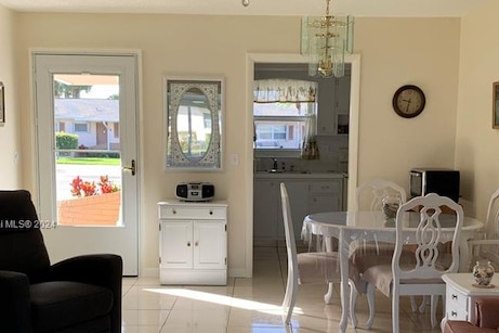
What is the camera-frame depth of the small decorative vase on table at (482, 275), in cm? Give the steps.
Opposite edges: (483, 259), (483, 288)
Physical size across the view ≈ 15.2 cm
Size in pixels = 288 - 259 = 29 px
Focal length ≈ 670 px
Depth = focal length · physical size / size in pixels = 670 · 15.2 / 29 = 351.2 cm
